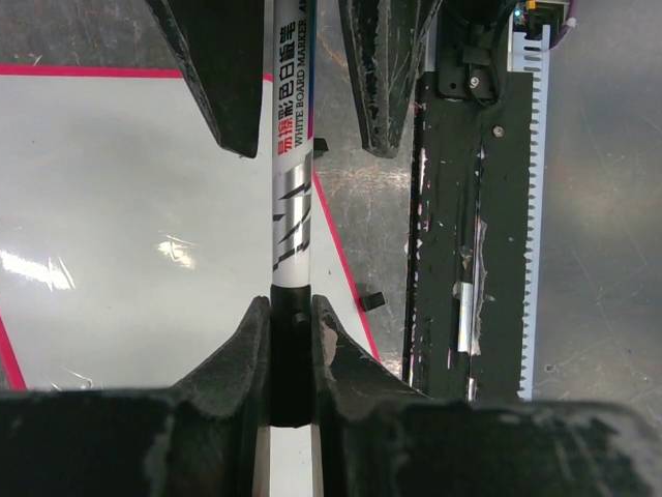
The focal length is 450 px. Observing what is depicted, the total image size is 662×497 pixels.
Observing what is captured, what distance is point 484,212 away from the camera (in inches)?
18.26

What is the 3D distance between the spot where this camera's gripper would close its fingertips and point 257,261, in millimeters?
203

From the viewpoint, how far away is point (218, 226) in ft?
1.071

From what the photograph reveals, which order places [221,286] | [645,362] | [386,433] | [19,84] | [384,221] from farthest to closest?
[645,362]
[384,221]
[221,286]
[19,84]
[386,433]

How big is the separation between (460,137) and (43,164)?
14.70 inches

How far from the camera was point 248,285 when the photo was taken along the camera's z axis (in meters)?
0.336

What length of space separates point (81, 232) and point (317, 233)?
0.668 ft

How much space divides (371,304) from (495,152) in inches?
7.91

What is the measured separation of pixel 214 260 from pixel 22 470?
11.66 inches

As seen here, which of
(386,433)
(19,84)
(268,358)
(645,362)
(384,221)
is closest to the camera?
(386,433)

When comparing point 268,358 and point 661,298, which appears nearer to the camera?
point 268,358

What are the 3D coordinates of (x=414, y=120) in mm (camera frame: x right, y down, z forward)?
(83, -129, 460)

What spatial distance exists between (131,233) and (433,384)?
0.329m

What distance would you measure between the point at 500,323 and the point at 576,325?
0.082m

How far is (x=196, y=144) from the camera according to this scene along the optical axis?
32.7 centimetres

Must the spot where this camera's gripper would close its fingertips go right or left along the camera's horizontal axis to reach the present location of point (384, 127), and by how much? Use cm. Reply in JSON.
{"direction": "right", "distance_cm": 2.4}

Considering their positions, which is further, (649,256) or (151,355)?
(649,256)

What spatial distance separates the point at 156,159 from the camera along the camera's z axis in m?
0.301

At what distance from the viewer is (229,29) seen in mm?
102

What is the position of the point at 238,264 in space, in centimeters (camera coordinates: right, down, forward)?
(-7.0, 1.2, 33.3)

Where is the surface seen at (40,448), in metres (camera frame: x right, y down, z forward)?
(-0.020, 0.014, 0.030)

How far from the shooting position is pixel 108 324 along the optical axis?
0.831 feet

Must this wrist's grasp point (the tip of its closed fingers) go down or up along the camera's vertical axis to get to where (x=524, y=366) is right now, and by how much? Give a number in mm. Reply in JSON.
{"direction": "down", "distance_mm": 101}

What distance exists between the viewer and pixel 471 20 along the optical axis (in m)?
0.443

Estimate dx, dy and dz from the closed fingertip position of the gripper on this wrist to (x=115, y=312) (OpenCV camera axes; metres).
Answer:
(-0.116, 0.019, 0.110)

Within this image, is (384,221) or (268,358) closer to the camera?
(268,358)

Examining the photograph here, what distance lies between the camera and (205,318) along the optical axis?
302 millimetres
